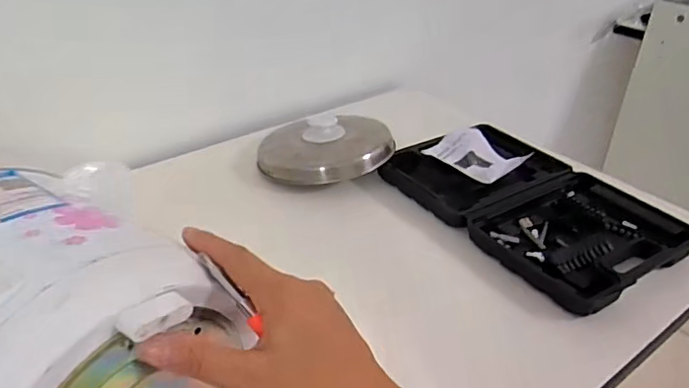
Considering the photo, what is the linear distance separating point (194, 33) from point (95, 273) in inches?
22.21

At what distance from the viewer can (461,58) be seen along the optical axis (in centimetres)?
200.1

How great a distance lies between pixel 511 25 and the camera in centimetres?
185.1

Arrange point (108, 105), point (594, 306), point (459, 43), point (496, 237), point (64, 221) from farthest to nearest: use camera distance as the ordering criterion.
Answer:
point (459, 43)
point (108, 105)
point (496, 237)
point (594, 306)
point (64, 221)

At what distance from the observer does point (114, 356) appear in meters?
0.277

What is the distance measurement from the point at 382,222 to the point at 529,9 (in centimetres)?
135.9

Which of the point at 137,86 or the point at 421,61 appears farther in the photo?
the point at 421,61

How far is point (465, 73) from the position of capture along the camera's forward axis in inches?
78.51

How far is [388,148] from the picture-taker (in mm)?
793

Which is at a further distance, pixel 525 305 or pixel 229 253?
pixel 525 305

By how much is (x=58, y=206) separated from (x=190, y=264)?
9.1 centimetres

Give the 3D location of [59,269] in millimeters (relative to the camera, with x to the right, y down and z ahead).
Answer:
(-140, 37, 279)

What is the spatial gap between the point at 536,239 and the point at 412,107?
40.19 inches

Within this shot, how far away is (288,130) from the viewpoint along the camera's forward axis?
806 millimetres

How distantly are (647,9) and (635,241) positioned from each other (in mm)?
1151

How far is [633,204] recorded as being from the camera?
26.85 inches

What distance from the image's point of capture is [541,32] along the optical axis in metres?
1.776

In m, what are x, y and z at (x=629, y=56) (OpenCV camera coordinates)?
(0.795, -0.382, 1.611)

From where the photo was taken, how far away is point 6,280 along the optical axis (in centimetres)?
27.0

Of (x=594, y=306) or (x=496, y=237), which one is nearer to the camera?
(x=594, y=306)

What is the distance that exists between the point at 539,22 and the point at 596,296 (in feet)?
4.691

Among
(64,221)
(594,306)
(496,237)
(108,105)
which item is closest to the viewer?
(64,221)

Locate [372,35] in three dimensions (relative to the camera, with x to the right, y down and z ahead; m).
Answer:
(0.105, -0.593, 2.153)
